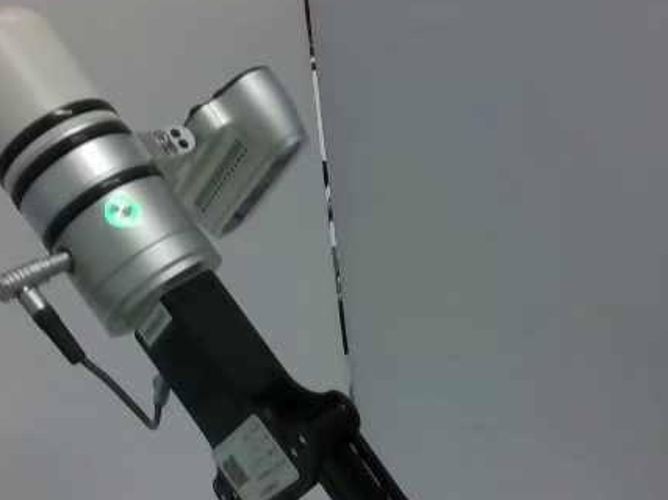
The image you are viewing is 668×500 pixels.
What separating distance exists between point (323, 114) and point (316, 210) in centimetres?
8.3

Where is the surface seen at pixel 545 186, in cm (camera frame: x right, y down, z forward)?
(13.3, -4.0, 60.4)

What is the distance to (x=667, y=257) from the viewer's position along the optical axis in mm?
530

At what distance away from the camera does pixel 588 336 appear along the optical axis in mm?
588

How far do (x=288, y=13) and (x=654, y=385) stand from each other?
0.454 m

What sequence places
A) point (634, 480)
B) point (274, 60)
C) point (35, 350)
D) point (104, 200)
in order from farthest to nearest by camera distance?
point (274, 60) → point (35, 350) → point (634, 480) → point (104, 200)

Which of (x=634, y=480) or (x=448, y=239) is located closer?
(x=634, y=480)

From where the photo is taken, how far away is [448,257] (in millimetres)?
700

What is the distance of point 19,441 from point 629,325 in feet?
1.494

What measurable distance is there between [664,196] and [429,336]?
0.253 meters

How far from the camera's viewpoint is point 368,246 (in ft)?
2.608

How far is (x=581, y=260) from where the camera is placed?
585mm

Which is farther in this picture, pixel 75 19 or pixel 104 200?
pixel 75 19

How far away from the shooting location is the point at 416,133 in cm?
71.6

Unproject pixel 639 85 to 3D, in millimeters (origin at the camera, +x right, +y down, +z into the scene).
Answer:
(167, -90, 532)

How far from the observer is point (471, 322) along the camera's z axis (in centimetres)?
68.7

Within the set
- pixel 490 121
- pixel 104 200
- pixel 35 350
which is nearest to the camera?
pixel 104 200

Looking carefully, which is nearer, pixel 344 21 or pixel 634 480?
pixel 634 480

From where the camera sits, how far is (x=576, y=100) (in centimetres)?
57.3

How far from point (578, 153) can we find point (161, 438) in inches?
16.03

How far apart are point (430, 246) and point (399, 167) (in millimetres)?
68

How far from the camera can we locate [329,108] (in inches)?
32.26

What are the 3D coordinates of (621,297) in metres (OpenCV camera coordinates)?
(0.168, 0.028, 0.561)
